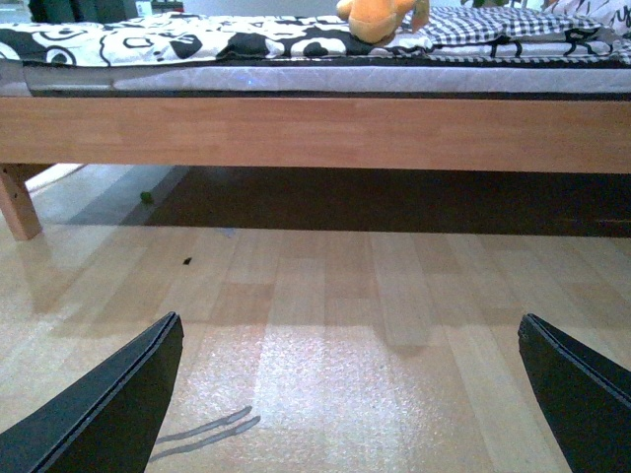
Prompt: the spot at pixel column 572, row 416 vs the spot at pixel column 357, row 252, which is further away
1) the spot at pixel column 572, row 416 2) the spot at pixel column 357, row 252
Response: 2) the spot at pixel column 357, row 252

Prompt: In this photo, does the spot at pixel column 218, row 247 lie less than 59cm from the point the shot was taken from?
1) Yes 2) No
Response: 2) No

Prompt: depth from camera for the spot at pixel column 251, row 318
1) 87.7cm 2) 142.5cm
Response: 1) 87.7cm

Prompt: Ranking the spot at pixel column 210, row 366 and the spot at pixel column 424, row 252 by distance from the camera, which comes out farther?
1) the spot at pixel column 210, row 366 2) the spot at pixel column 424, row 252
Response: 2) the spot at pixel column 424, row 252

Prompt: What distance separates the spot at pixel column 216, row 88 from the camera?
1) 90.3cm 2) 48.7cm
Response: 1) 90.3cm

